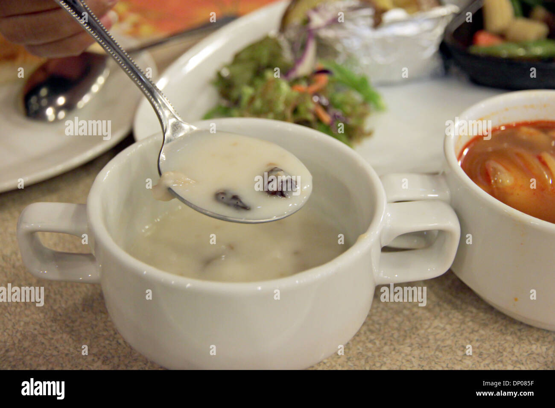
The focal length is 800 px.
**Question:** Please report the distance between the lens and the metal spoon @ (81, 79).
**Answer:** Approximately 47.1 cm.

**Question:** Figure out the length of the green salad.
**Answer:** Roughly 10.2 cm at its longest.

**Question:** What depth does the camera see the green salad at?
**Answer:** Its depth is about 48.2 cm.

